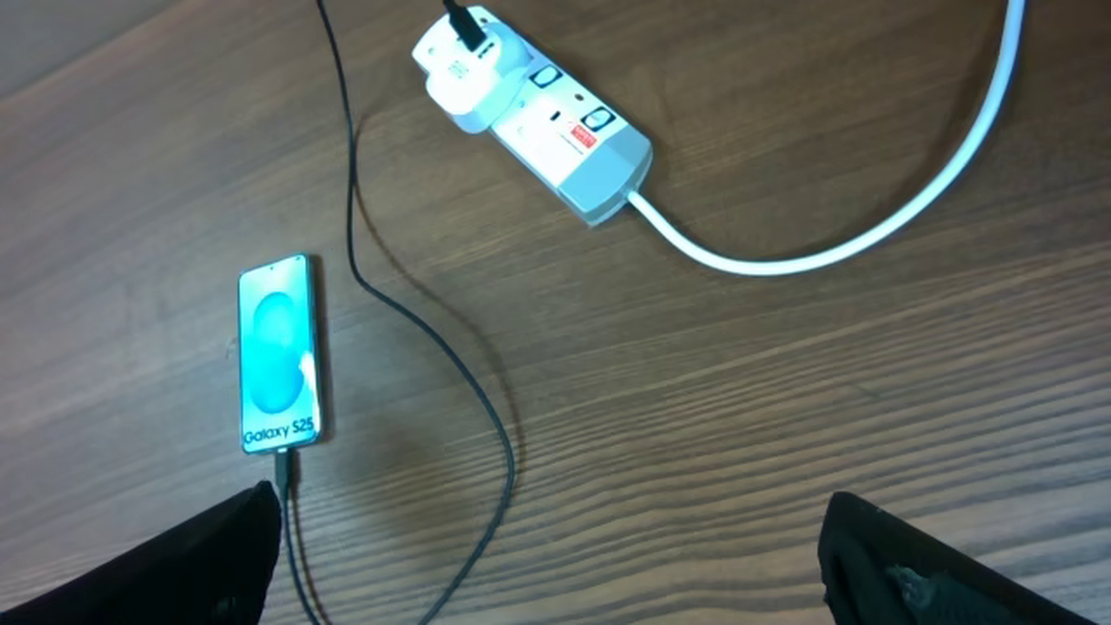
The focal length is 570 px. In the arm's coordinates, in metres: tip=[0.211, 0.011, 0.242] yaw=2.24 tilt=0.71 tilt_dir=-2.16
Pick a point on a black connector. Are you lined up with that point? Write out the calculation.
Black connector: pixel (469, 32)
Spot straight below the gripper: (661, 469)
Offset right in the image ≈ -0.106 m
Offset up in the image ≈ 0.270 m
Image right, in the arm's axes = (cos(yaw), sin(yaw)) = (cos(2.24), sin(2.24)) = (-0.620, 0.784)
Image up, in the arm's axes = (-sin(yaw), cos(yaw)) = (-0.784, -0.620)
Move = offset right × image right + offset up × image up = -0.106 × (-0.620, 0.784) + 0.270 × (-0.784, -0.620) = (-0.146, -0.251) m
Goal = tip + move = (0.211, 0.011) + (-0.146, -0.251) = (0.065, -0.240) m
Length of the move = √((-0.146)² + (-0.251)²) = 0.290 m
Lined up (within 0.02 m)? 0.290 ≥ 0.02, so no
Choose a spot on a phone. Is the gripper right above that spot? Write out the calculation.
Phone: pixel (280, 367)
Spot straight below the gripper: (661, 469)
Offset right in the image ≈ -0.276 m
Offset up in the image ≈ 0.068 m
Image right, in the arm's axes = (cos(yaw), sin(yaw)) = (cos(2.24), sin(2.24)) = (-0.620, 0.784)
Image up, in the arm's axes = (-sin(yaw), cos(yaw)) = (-0.784, -0.620)
Move = offset right × image right + offset up × image up = -0.276 × (-0.620, 0.784) + 0.068 × (-0.784, -0.620) = (0.118, -0.259) m
Goal = tip + move = (0.211, 0.011) + (0.118, -0.259) = (0.329, -0.248) m
Length of the move = √(0.118² + (-0.259)²) = 0.285 m
Lined up (within 0.02 m)? 0.285 ≥ 0.02, so no
